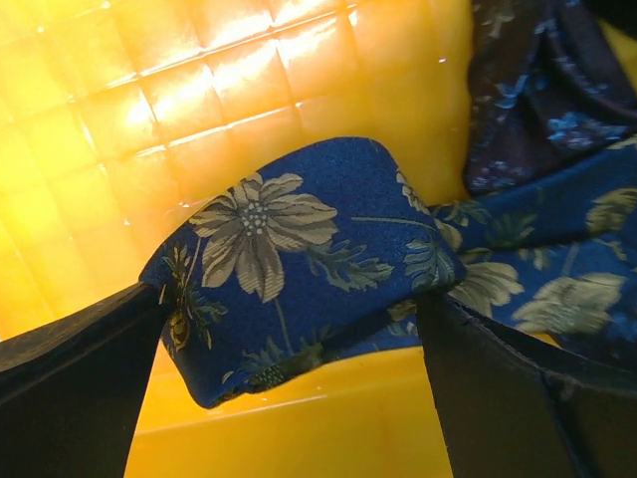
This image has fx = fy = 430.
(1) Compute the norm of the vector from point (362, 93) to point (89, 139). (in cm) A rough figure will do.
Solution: 11 centimetres
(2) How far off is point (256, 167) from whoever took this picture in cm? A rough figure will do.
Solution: 18 centimetres
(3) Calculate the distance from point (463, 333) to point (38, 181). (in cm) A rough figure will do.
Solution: 18 centimetres
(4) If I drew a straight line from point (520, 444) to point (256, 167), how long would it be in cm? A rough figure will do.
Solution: 13 centimetres
